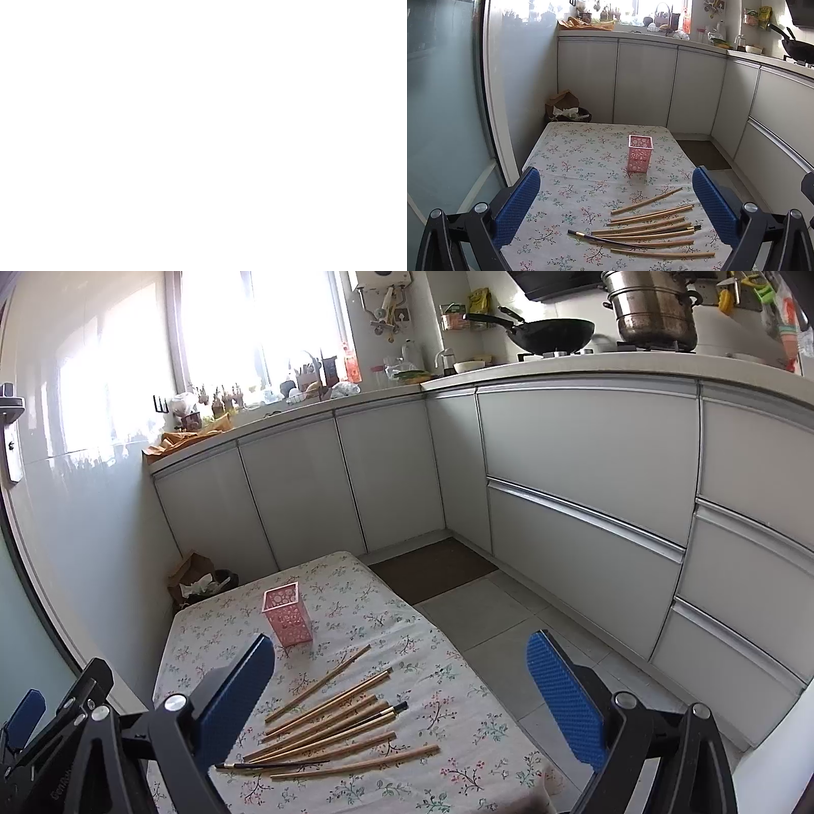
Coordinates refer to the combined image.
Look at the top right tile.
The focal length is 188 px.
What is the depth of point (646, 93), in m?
1.271
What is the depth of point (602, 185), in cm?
53.0
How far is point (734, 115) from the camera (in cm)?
109.2
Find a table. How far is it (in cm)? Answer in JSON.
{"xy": [562, 267], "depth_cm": 27.3}
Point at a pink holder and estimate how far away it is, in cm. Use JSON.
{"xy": [640, 153], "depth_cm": 57.1}
